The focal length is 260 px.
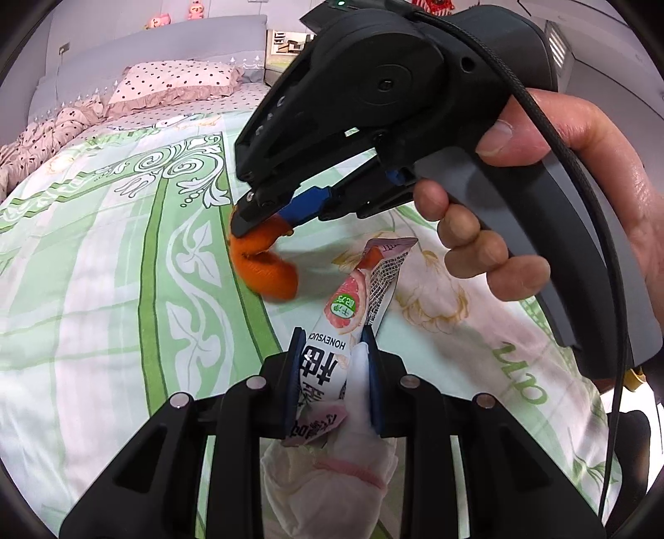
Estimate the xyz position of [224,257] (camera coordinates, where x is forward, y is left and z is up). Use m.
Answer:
(0.201, 0.091, 0.010)

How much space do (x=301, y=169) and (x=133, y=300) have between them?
0.170m

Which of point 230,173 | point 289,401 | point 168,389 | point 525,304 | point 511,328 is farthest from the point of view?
point 230,173

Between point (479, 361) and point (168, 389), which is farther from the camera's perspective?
point (479, 361)

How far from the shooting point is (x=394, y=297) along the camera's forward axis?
0.605ft

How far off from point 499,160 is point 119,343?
23.7cm

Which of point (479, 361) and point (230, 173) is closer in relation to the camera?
point (479, 361)

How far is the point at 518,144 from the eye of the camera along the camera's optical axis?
0.056 m

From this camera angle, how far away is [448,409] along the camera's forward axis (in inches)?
2.71

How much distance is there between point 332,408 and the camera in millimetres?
88

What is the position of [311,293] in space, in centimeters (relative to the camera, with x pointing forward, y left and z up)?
(18.4, 1.6, -1.7)

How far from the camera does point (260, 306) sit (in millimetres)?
176

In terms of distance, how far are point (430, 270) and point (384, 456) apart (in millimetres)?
159

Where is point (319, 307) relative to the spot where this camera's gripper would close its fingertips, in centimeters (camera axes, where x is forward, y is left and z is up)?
(4.6, 0.9, 0.8)

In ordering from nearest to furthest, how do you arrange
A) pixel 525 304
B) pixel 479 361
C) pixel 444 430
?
pixel 444 430 → pixel 479 361 → pixel 525 304

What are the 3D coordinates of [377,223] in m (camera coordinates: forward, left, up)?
(0.237, -0.041, 0.043)

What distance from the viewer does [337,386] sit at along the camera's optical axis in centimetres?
9.5

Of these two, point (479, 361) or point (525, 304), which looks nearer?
point (479, 361)

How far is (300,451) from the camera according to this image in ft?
0.254

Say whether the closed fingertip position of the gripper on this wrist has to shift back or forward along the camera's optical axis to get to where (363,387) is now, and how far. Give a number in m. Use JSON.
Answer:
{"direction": "back", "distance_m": 0.038}

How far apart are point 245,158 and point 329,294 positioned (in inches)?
4.61

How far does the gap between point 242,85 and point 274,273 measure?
1.610 metres

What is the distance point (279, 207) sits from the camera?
5.20 inches

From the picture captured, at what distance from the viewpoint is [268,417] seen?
6.7 centimetres

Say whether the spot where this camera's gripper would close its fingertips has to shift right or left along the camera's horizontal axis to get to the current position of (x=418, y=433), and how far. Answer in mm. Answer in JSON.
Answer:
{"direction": "right", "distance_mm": 23}

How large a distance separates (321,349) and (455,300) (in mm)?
133

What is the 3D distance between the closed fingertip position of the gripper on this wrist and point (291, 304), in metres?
0.057
